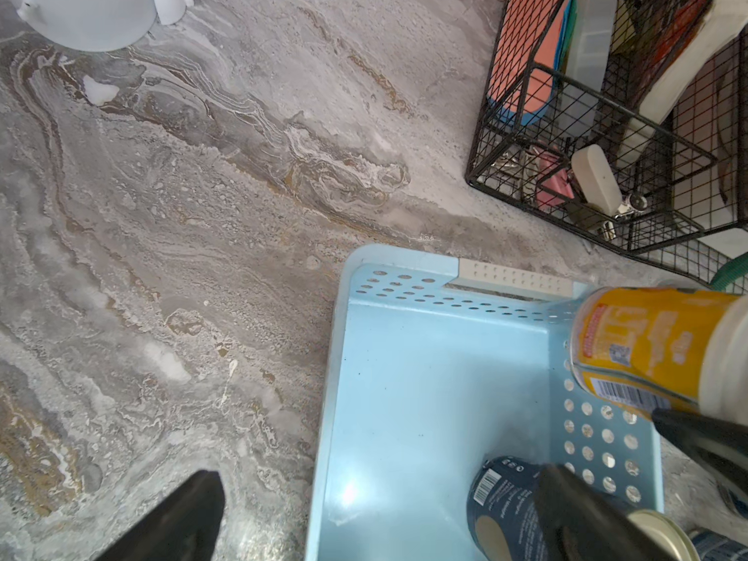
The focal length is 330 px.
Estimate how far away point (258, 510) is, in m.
0.215
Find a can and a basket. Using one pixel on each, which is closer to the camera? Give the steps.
Can: pixel (713, 354), depth ≈ 12.7 cm
Basket: pixel (452, 389), depth ≈ 26.1 cm
Comparison: 12.7 < 26.1
Closer to the camera: can
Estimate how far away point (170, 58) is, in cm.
24.2
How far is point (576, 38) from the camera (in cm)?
24.9
